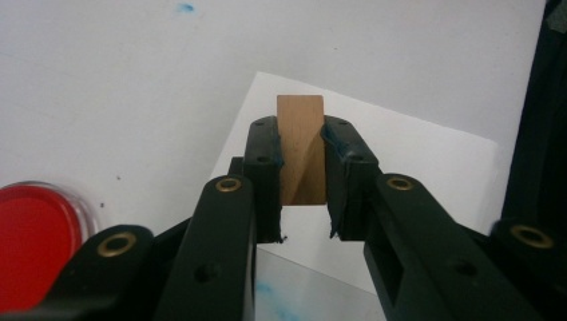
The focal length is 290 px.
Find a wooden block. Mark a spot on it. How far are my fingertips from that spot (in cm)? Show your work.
Where the fingertips would meet: pixel (296, 148), depth ≈ 10.8 cm
Wooden block: pixel (300, 109), depth ≈ 10.3 cm
Ahead = object depth - fingertip depth = 10.3 - 10.8 = -0.5 cm
Right of the fingertips ≈ 0.1 cm
Down from the fingertips ≈ -1.4 cm
Total distance = sqrt(ahead^2 + right^2 + down^2) = sqrt((-0.5)^2 + 0.1^2 + (-1.4)^2) = 1.5 cm
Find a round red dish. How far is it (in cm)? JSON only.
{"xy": [40, 226], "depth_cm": 15.9}
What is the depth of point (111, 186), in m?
0.175
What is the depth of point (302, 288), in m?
0.154
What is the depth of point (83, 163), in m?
0.180
